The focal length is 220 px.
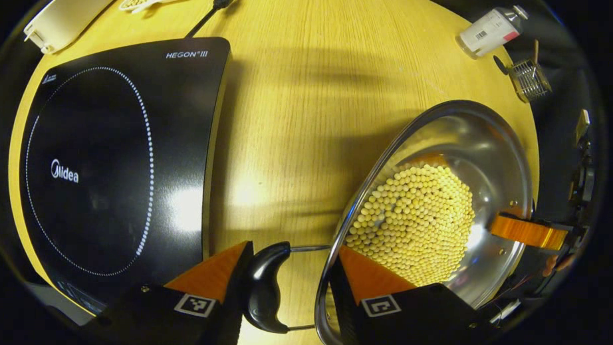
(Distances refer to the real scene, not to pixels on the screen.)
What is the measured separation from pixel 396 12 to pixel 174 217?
0.379 meters

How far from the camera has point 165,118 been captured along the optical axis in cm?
11.2

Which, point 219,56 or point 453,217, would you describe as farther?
point 453,217

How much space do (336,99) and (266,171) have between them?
0.313ft

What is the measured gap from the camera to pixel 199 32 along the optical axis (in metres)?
0.160

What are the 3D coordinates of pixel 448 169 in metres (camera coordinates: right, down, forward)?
(0.162, 0.000, 0.204)

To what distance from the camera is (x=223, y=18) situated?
0.540 ft

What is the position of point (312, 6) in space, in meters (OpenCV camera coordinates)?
(0.013, -0.226, 0.183)

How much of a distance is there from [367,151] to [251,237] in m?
0.129

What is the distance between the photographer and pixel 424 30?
0.685ft

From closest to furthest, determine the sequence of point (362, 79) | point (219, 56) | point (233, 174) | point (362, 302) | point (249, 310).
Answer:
point (362, 302)
point (249, 310)
point (219, 56)
point (233, 174)
point (362, 79)

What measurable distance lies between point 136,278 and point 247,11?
0.316 m

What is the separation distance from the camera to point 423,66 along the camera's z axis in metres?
0.200

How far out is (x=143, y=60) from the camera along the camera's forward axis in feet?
0.347

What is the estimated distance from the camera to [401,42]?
0.198 meters

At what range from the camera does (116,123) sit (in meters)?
0.102

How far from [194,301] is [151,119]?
0.124 meters

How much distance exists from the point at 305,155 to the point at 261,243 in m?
0.090

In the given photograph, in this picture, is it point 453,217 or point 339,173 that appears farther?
point 453,217

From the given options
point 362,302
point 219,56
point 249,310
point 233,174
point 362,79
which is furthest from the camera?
point 362,79

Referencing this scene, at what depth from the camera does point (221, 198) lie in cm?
16.0

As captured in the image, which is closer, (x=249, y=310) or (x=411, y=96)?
(x=249, y=310)

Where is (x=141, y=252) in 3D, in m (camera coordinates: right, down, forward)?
(-0.111, 0.067, 0.104)
